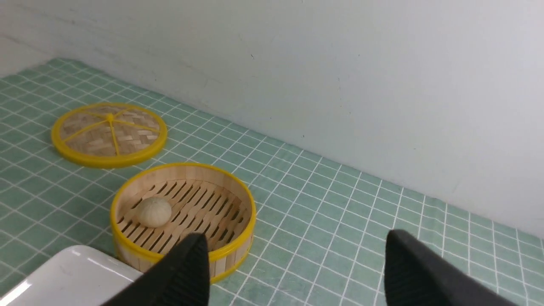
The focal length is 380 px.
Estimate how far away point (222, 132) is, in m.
0.931
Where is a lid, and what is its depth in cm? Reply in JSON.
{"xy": [108, 135], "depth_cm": 79.4}
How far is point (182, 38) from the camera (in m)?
0.909
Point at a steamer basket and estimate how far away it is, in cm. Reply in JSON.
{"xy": [208, 196], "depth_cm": 70.3}
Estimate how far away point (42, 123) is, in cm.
83.9
